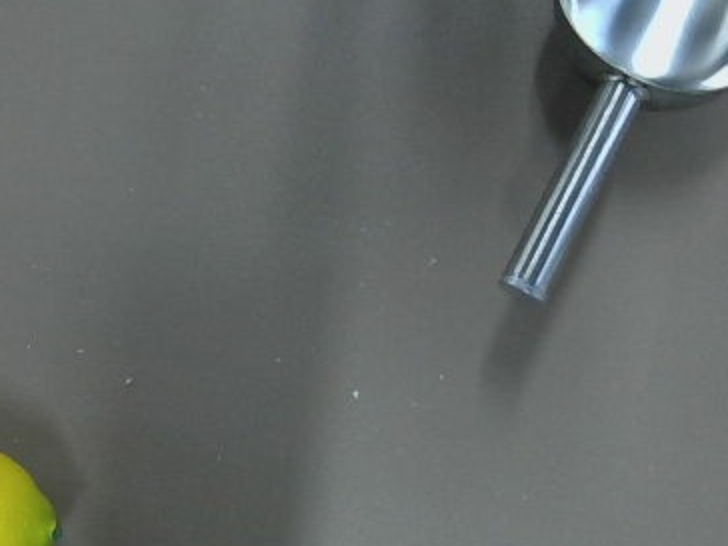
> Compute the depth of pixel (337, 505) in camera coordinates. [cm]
Close to 39.4 cm.
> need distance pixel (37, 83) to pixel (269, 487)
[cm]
Roughly 20.6 cm.
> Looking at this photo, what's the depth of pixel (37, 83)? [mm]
Approximately 416 mm.
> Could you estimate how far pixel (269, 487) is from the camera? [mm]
Around 396 mm.
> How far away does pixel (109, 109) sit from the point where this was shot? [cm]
The camera is 41.4 cm from pixel (109, 109).
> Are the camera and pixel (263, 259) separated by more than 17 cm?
Yes
